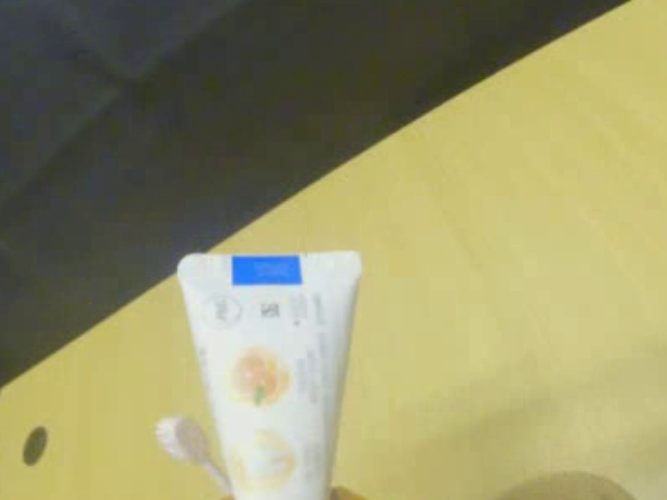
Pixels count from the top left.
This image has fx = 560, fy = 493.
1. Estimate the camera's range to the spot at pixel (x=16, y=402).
It's 61.3 cm away.
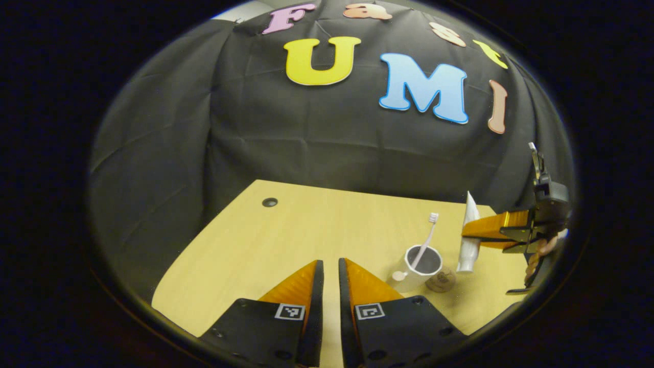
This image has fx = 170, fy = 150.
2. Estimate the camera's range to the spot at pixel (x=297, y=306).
It's 6.7 cm away.
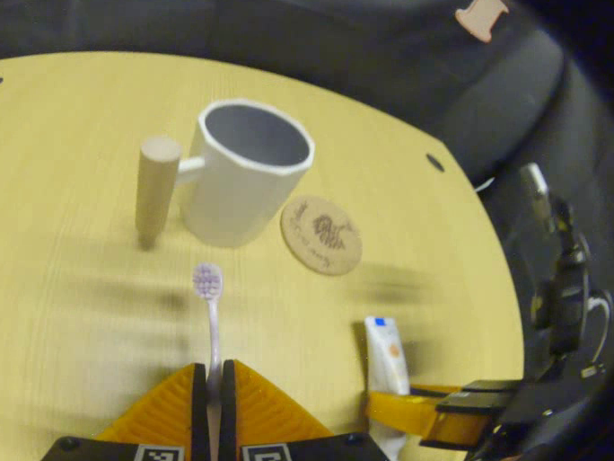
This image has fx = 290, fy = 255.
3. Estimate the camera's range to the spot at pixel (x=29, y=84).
It's 25.2 cm away.
